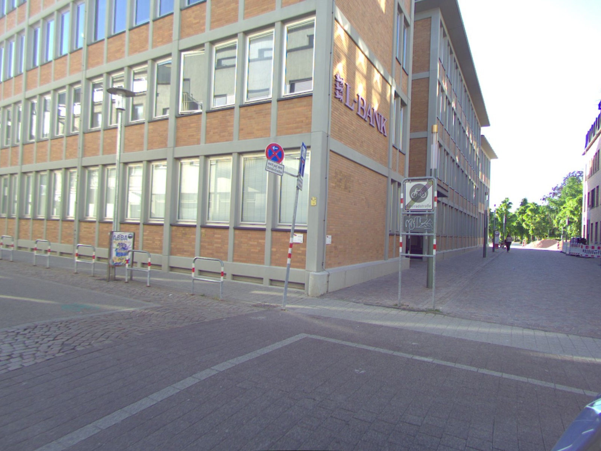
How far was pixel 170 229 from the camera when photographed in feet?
37.3

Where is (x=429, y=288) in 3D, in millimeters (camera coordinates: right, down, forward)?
(3445, 1615, 9943)

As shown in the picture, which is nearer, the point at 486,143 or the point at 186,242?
the point at 186,242

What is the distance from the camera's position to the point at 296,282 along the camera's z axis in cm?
920

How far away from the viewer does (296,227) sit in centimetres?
925

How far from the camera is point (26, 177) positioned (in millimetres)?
16741

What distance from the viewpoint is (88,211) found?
555 inches

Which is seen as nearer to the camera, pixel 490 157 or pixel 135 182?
pixel 135 182

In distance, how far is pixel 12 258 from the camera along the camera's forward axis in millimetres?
13750

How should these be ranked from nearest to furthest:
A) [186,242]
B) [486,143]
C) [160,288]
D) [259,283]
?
[160,288], [259,283], [186,242], [486,143]

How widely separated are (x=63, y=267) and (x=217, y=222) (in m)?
5.52

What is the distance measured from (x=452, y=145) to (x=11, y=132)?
2448 cm

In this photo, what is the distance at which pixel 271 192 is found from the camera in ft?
31.3

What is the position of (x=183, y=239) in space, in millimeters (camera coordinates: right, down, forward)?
(-3483, 409, 11135)

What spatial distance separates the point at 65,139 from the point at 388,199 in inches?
506

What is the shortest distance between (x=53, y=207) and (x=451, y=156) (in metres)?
22.3

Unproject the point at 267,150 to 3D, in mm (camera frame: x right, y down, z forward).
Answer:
(-638, -1391, 7179)

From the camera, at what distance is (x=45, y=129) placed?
1609 cm

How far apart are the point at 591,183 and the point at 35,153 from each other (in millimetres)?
55824

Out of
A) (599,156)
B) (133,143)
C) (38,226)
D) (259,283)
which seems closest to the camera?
(259,283)

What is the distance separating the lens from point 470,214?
3374cm

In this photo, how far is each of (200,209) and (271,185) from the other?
2.57 meters

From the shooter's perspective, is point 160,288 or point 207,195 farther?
point 207,195
